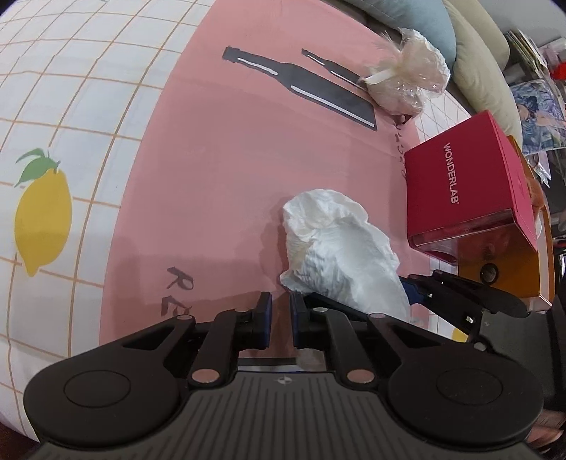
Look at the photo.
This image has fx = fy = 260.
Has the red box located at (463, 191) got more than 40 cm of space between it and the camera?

no

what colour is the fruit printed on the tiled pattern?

the fruit is yellow.

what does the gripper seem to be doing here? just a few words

picking up crumpled white material

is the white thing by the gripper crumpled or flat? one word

crumpled

